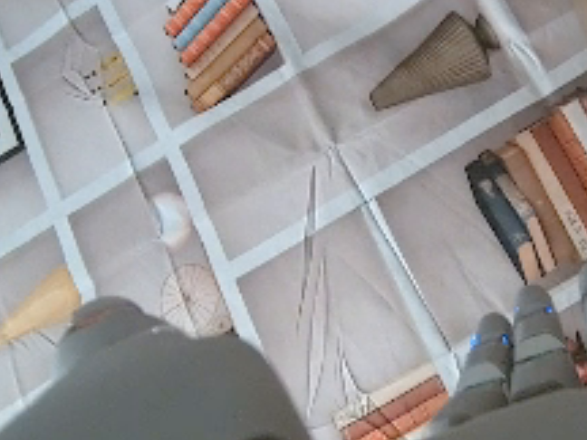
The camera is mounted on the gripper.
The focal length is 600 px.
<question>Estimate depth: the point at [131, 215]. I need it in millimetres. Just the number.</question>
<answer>686</answer>
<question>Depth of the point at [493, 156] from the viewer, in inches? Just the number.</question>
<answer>21.3</answer>
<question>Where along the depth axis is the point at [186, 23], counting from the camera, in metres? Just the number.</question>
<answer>0.716</answer>
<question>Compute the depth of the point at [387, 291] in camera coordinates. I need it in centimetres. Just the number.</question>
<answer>55.4</answer>
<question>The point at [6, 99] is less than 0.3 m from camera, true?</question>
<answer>No.</answer>
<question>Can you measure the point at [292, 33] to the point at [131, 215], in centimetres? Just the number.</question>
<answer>23.9</answer>
